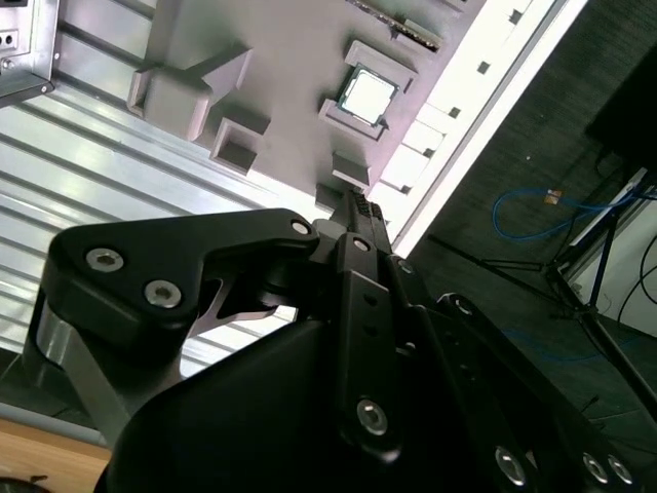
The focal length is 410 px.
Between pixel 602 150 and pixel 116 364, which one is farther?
pixel 602 150

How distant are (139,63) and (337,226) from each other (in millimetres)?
284

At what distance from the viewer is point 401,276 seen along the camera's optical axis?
0.123 meters

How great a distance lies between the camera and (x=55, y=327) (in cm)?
7.5

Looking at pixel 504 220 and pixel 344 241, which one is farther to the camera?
pixel 504 220

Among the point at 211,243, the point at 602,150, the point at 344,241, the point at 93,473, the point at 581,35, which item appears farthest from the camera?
the point at 602,150

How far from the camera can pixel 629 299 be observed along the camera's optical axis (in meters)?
1.337

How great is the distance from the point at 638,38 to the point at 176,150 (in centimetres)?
124.9

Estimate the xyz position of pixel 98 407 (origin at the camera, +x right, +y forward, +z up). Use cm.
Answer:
(-4.0, 7.0, -2.8)

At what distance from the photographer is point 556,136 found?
1192 millimetres

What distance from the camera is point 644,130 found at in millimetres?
1129

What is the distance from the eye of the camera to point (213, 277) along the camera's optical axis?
3.78 inches

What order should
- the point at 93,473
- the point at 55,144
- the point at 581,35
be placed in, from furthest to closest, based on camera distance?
the point at 581,35, the point at 93,473, the point at 55,144

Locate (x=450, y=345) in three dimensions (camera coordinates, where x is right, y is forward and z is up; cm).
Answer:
(2.8, 9.1, -2.3)

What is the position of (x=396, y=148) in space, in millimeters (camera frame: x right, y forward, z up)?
(61, 357, 84)

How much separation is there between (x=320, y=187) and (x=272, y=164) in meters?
0.048

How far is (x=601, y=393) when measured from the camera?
1762 mm

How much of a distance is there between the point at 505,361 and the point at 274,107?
0.291 metres

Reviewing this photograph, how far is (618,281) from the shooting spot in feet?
4.263

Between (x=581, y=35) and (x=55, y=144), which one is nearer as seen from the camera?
(x=55, y=144)

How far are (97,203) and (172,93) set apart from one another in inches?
10.07

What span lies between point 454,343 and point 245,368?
4.8 cm

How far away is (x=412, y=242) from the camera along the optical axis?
414 mm
